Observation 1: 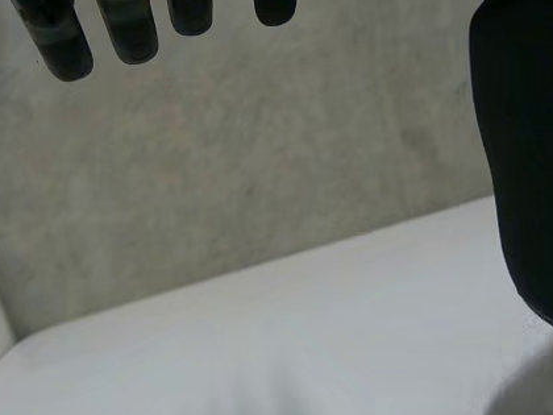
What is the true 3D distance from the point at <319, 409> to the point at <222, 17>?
49.7cm
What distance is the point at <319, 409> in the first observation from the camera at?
34.1cm
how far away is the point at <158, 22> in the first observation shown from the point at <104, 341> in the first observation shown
39.0cm
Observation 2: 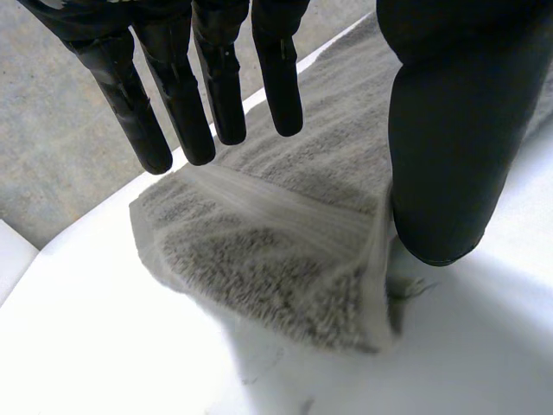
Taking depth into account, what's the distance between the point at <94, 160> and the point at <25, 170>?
10.8cm
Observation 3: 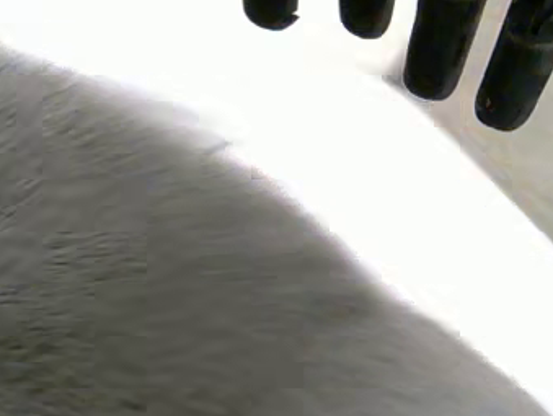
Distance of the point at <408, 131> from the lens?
72.5cm
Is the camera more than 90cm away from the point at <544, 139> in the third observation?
no
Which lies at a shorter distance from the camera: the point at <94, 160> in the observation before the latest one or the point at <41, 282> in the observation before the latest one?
the point at <41, 282> in the observation before the latest one
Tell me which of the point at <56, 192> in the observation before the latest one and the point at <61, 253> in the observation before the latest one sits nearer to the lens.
the point at <61, 253> in the observation before the latest one
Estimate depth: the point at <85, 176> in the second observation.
60.5cm
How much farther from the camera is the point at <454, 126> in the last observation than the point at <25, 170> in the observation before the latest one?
24.2cm
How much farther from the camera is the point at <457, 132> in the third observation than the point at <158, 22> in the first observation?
16.0cm
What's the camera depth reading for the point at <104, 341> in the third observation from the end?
58.5cm
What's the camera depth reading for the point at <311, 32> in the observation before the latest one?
65.2cm
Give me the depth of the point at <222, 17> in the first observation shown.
65.5cm
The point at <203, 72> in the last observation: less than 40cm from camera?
no
